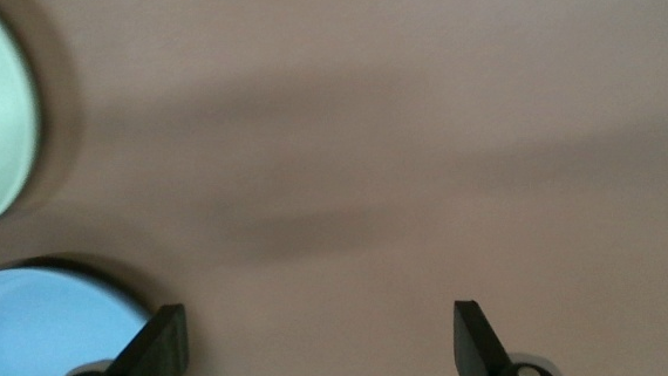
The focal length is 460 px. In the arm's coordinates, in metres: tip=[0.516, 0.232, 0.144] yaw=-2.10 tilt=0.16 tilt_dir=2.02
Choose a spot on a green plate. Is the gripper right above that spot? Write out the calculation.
Green plate: pixel (6, 107)
Going straight down, the gripper lands at: (352, 177)
Gap right in the picture ~ -0.233 m
Gap up in the picture ~ 0.050 m
Picture right, in the arm's axes = (cos(yaw), sin(yaw)) = (cos(-2.10), sin(-2.10)) = (-0.505, -0.863)
Picture up, in the arm's axes = (-sin(yaw), cos(yaw)) = (0.863, -0.505)
Move = gap right * picture right + gap up * picture up = -0.233 * (-0.505, -0.863) + 0.050 * (0.863, -0.505) = (0.161, 0.176) m
Goal = tip + move = (0.516, 0.232) + (0.161, 0.176) = (0.677, 0.408) m
Length of the move = sqrt(0.161**2 + 0.176**2) = 0.239 m
Lined up (within 0.02 m)? 0.239 >= 0.02, so no
